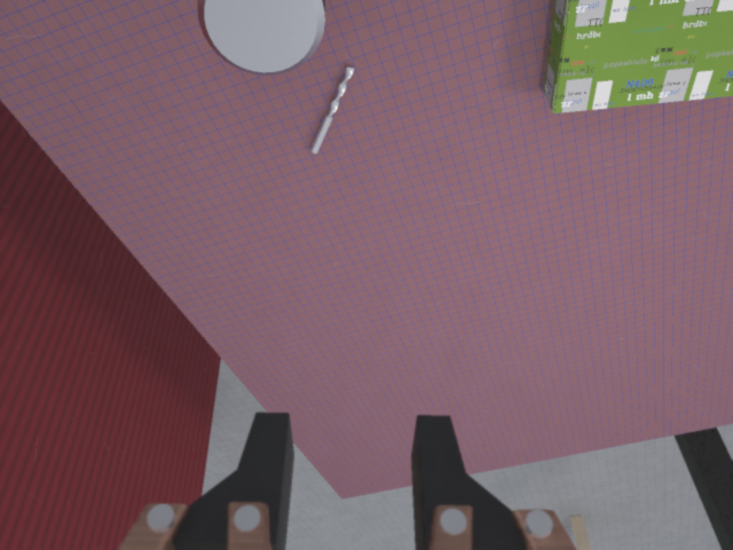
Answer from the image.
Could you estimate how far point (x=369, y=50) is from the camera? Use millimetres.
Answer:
477 millimetres
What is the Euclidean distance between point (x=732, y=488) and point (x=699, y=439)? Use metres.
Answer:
0.160 metres
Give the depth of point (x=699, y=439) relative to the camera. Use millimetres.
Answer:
1891 millimetres
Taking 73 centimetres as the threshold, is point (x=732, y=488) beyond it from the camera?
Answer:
Yes
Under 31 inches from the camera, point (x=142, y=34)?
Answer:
Yes
